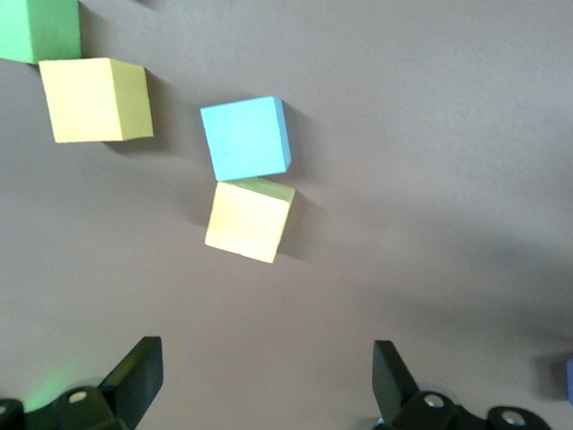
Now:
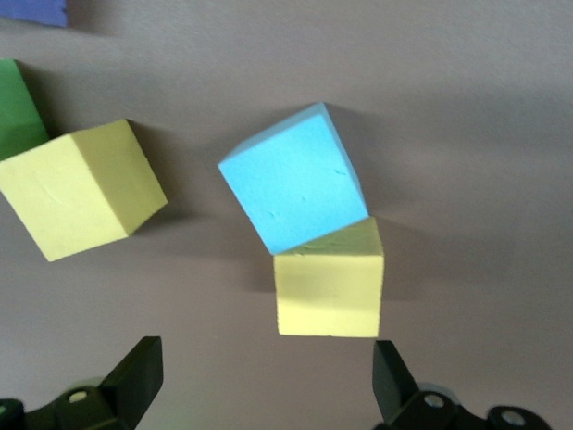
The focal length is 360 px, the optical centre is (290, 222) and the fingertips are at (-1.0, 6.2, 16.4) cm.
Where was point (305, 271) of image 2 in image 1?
[236, 199]
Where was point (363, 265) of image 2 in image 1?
[275, 206]
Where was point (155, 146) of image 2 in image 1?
[157, 93]
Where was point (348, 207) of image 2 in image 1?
[275, 161]
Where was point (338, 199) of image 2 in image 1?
[270, 155]
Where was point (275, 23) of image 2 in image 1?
[265, 39]
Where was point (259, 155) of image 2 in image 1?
[230, 110]
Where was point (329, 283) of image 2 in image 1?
[249, 214]
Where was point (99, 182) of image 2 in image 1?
[116, 97]
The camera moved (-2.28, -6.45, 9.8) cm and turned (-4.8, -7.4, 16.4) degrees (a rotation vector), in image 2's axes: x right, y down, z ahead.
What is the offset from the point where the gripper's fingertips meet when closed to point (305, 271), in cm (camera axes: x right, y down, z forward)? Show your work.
Same point in image 1: (236, 199)
Lens distortion: small
Without the rotation = (236, 199) rotated by (4.8, 7.4, -16.4) degrees = (274, 179)
Parallax in y = 179 - 271 = -92 px
Pixels from centre = 179 - 222 = -43 px
Depth = (focal length * move down - pixels from centre * move ahead) / parallax = (360 * (-6.45) - (-43) * 9.8) / (-92) = (-2322 - (-421.4)) / (-92) = -1900.6 / (-92) = 20.7 cm
Right of the camera = (x - centre x) * depth / focal length = (305 - 290) * 20.7 / 360 = 0.9 cm
Down from the camera = (y - centre y) * depth / focal length = (271 - 222) * 20.7 / 360 = 2.8 cm
Offset = (right, down, depth) - fingertips = (0.9, 2.8, 20.7) - (-1.0, 6.2, 16.4) = (1.9, -3.4, 4.3) cm
Would closing now pinch that exact spot? no
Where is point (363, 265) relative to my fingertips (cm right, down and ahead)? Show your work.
Same point in image 1: (275, 206)
Lens distortion: small
Without the rotation = (275, 206) rotated by (4.8, 7.4, -16.4) degrees = (313, 174)
Parallax in y = 174 - 265 = -91 px
Pixels from centre = 174 - 222 = -48 px
Depth = (focal length * move down - pixels from centre * move ahead) / parallax = (360 * (-6.45) - (-48) * 9.8) / (-91) = (-2322 - (-470.4)) / (-91) = -1851.6 / (-91) = 20.3 cm
Right of the camera = (x - centre x) * depth / focal length = (363 - 290) * 20.3 / 360 = 4.1 cm
Down from the camera = (y - centre y) * depth / focal length = (265 - 222) * 20.3 / 360 = 2.4 cm
Offset = (right, down, depth) - fingertips = (4.1, 2.4, 20.3) - (-1.0, 6.2, 16.4) = (5.1, -3.8, 3.9) cm
Would closing now pinch that exact spot? no
